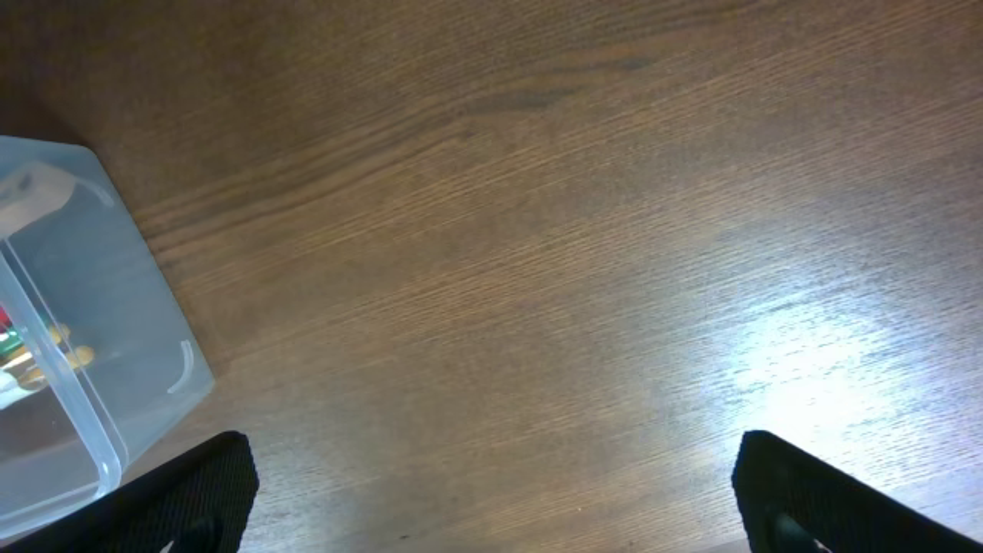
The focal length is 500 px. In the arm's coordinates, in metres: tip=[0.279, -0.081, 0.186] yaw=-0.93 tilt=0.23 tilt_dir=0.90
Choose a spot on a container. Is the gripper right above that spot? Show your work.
Container: at (103, 374)
Going straight down, the gripper lands at: (509, 265)
Error right in the image ≈ -0.189 m
Error up in the image ≈ -0.041 m
Image right, in the arm's axes = (cos(yaw), sin(yaw)) = (cos(-0.93), sin(-0.93)) = (0.598, -0.802)
Image up, in the arm's axes = (-sin(yaw), cos(yaw)) = (0.802, 0.598)
Move = error right × image right + error up × image up = -0.189 × (0.598, -0.802) + (-0.041) × (0.802, 0.598) = (-0.146, 0.127) m
Target = tip + move = (0.279, -0.081) + (-0.146, 0.127) = (0.133, 0.046) m
Distance to move = √((-0.146)² + 0.127²) = 0.194 m
Lined up (within 0.02 m)? 0.194 ≥ 0.02, so no
